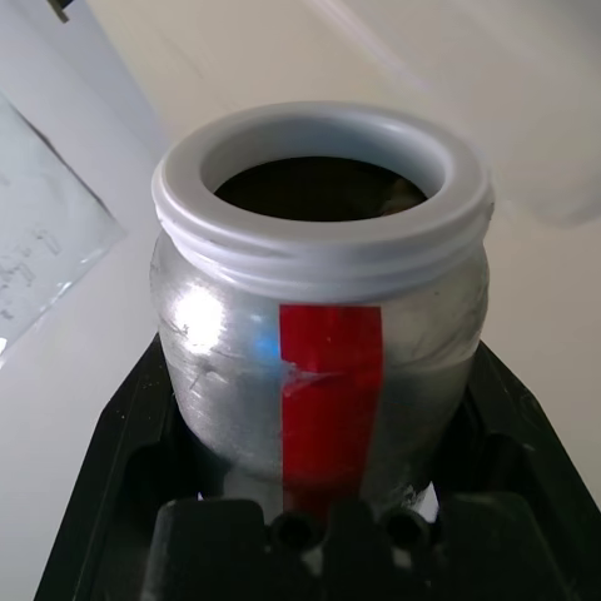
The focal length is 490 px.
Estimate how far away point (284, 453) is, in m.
0.073
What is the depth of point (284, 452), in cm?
7.3
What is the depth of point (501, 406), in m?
0.081
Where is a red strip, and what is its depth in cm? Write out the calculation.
Pixel: (329, 343)
Opposite edges: (282, 412), (375, 410)
Apparent span = √((375 - 282)² + (412 - 410)²) = 93 px
Physical span ≈ 1.3 cm
Distance = focal length × physical span / apparent span = 490 × 1.3 / 93 = 6.8 cm
